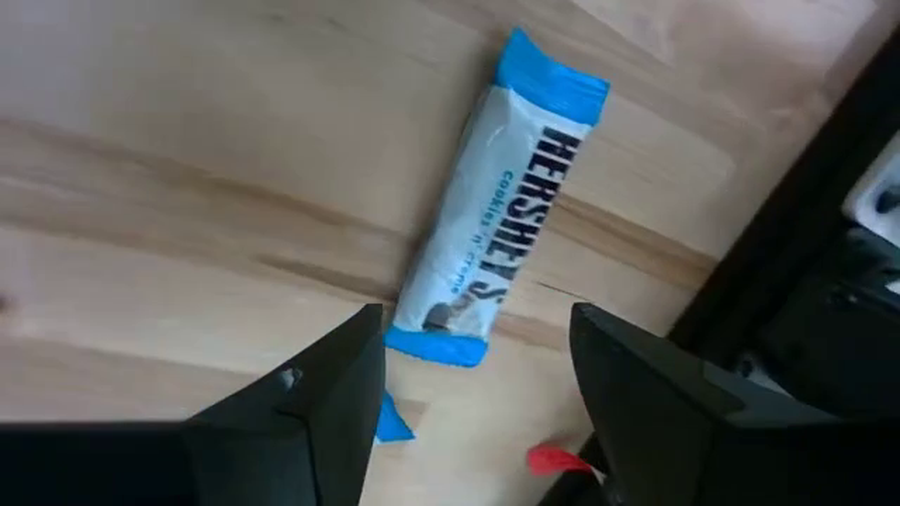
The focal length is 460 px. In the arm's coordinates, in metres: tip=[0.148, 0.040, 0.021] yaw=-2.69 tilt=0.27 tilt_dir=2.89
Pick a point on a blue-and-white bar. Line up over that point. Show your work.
Blue-and-white bar: at (495, 260)
Where the gripper would land: (470, 275)
Gap right in the image ≈ 0.008 m
Gap up in the image ≈ 0.004 m
Image right, in the arm's axes = (cos(yaw), sin(yaw)) = (cos(-2.69), sin(-2.69)) = (-0.900, -0.436)
Image up, in the arm's axes = (-sin(yaw), cos(yaw)) = (0.436, -0.900)
Move = gap right · image right + gap up · image up = 0.008 · (-0.900, -0.436) + 0.004 · (0.436, -0.900) = (-0.005, -0.007) m
Target = tip + move = (0.148, 0.040) + (-0.005, -0.007) = (0.143, 0.033) m
Distance to move = √((-0.005)² + (-0.007)²) = 0.009 m
Lined up before the move (within 0.02 m)? 0.009 < 0.02, so yes
